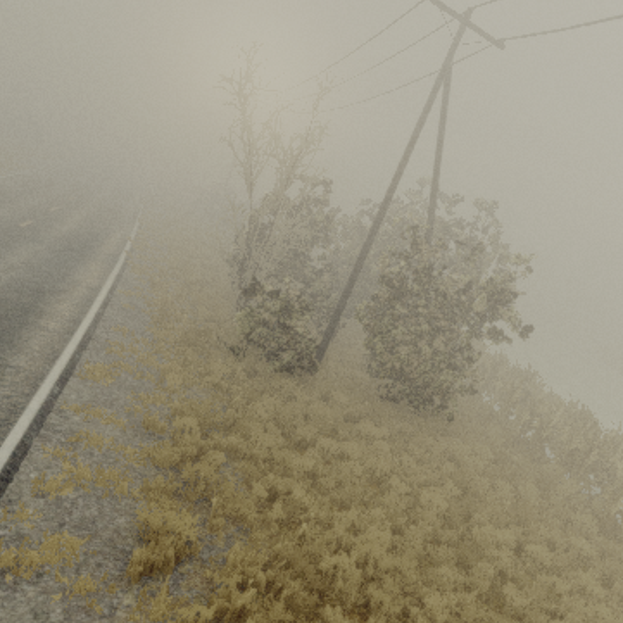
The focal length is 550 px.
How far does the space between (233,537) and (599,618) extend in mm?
6395

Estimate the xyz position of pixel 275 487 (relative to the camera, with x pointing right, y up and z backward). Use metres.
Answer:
(-0.61, -3.25, -10.21)

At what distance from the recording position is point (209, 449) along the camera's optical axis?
35.9ft

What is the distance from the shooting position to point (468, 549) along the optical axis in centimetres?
934

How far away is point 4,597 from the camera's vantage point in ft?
21.4

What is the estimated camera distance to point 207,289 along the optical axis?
75.7ft

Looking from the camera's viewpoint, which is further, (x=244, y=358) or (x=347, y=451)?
(x=244, y=358)

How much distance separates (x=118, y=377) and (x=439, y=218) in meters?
13.4

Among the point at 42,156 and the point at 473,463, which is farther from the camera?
the point at 42,156

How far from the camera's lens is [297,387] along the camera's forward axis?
627 inches

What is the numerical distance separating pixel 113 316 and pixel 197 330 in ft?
8.02

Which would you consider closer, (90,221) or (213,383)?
(213,383)

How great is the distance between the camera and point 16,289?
53.0 feet

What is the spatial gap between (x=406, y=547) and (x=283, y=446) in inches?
163

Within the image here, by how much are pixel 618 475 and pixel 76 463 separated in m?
14.0

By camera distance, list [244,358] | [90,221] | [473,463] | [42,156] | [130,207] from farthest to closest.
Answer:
[42,156], [130,207], [90,221], [244,358], [473,463]

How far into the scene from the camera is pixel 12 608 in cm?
643

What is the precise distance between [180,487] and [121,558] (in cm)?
158

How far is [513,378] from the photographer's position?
72.1 ft

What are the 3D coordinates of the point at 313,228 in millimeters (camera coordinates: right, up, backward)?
(203, 3084, -21427)

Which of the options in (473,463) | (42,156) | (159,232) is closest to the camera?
(473,463)

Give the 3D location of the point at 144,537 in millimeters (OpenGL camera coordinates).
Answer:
(-2208, -3094, -7816)
